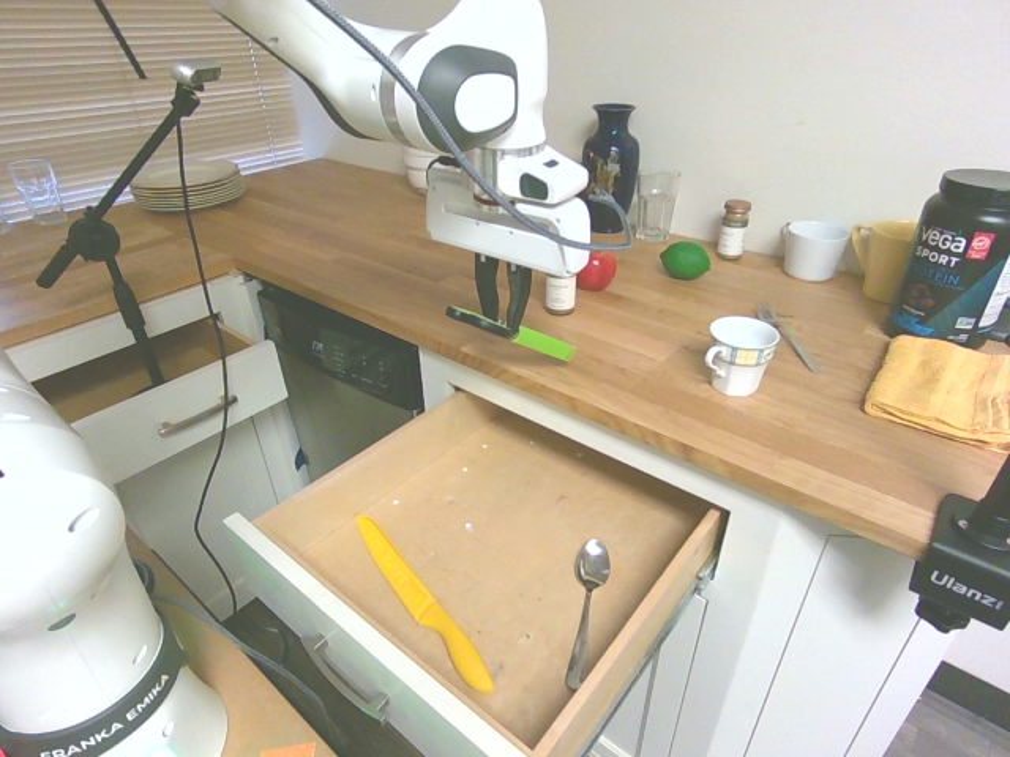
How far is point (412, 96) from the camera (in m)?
0.49
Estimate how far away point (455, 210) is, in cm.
68.3
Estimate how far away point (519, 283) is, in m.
0.68
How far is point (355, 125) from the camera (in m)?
0.57
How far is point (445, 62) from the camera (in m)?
0.48
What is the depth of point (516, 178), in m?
0.59
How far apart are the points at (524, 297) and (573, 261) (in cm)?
10.5
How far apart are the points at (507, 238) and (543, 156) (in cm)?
9.2
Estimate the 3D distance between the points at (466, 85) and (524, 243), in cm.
18.4
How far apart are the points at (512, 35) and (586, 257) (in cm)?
21.8
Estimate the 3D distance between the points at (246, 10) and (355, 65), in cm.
10.0
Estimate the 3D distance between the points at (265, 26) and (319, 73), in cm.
6.4
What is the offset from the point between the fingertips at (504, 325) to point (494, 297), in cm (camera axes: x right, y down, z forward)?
-1.1, -3.2, -1.8
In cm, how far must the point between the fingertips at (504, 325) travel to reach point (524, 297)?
5.0
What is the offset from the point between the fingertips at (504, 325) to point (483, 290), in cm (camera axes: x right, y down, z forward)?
-2.4, -3.9, -2.1
